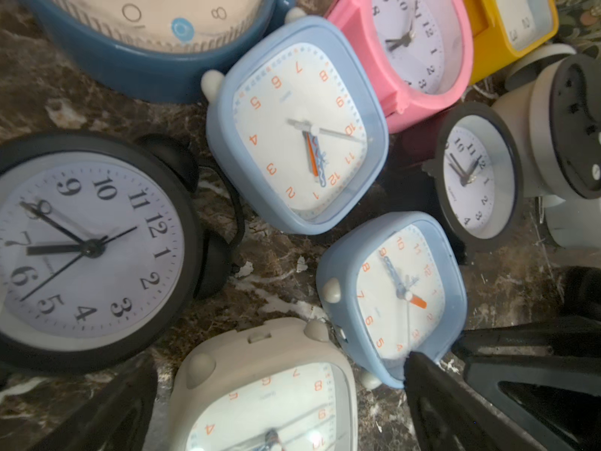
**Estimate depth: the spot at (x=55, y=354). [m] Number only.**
0.083

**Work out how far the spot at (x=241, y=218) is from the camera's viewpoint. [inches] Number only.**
5.9

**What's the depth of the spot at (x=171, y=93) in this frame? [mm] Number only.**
127

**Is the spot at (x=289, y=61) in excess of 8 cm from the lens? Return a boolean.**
true

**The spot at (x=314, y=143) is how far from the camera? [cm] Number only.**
13.9

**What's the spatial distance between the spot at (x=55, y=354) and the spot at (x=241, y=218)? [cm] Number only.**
9.8

